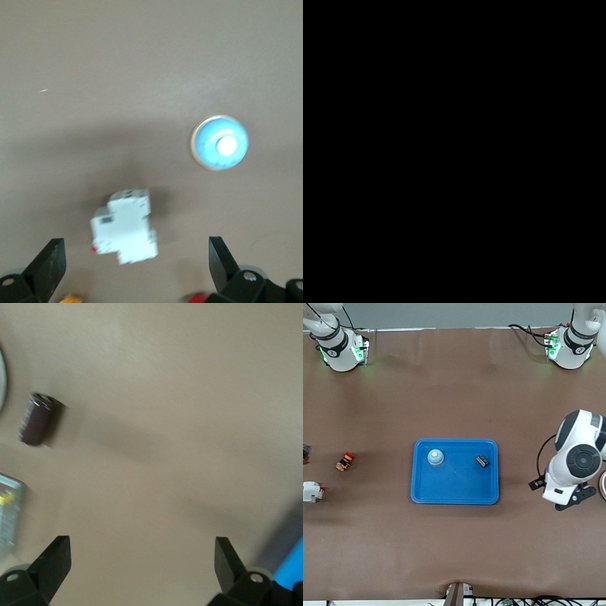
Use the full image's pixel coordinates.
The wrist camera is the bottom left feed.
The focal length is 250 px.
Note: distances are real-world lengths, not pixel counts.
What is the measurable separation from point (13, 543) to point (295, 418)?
42.3 cm

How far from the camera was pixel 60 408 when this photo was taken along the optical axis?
12.30 inches

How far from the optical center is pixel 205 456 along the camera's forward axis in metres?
0.288

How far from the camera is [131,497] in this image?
321mm

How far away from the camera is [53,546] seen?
0.134 metres

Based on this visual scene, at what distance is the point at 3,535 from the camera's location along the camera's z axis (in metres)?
0.344

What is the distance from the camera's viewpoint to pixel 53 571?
0.127m

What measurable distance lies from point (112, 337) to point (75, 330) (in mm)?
45

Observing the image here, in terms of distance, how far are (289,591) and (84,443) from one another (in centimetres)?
27.0

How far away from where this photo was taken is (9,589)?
9.7 centimetres

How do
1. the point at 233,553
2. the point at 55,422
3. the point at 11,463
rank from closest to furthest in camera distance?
1. the point at 233,553
2. the point at 55,422
3. the point at 11,463

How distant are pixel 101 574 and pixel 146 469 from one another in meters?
0.181

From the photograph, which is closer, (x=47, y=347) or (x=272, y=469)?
(x=272, y=469)

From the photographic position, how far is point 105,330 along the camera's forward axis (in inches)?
10.98

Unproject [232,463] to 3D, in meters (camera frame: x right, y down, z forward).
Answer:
(0.095, 0.010, 0.283)

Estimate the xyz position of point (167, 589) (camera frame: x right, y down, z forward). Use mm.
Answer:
(23, 191, 342)

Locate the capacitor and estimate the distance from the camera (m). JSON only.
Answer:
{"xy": [37, 418], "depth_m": 0.294}

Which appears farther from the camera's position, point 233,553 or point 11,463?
point 11,463
